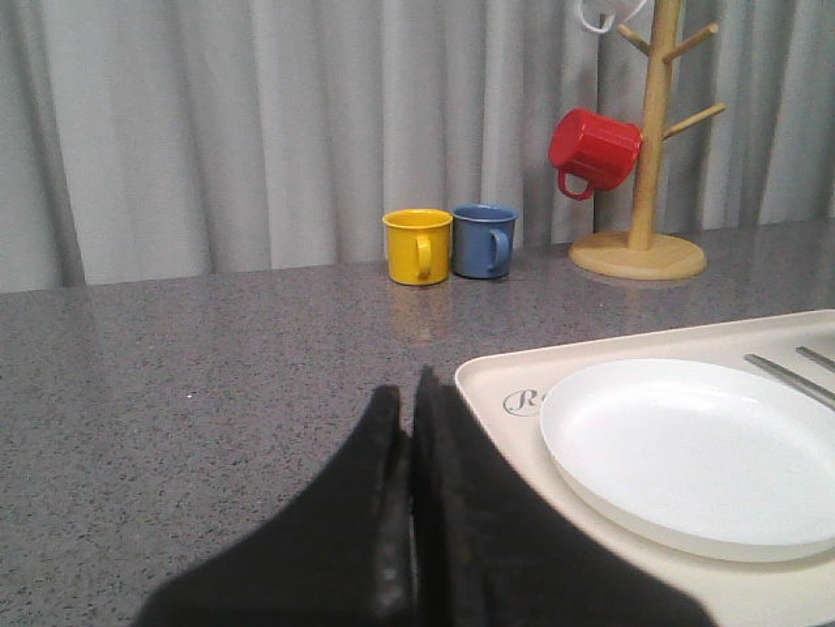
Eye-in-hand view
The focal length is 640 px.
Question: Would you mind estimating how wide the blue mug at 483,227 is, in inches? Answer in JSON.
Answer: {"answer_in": 2.6}

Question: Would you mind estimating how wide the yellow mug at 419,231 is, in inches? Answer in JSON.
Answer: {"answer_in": 2.6}

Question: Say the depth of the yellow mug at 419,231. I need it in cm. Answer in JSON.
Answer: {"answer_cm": 66.5}

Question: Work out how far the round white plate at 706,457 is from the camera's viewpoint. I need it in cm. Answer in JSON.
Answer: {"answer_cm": 39.2}

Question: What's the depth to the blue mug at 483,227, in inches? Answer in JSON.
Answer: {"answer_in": 27.0}

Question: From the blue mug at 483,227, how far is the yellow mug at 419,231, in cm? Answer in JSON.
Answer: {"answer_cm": 7.2}

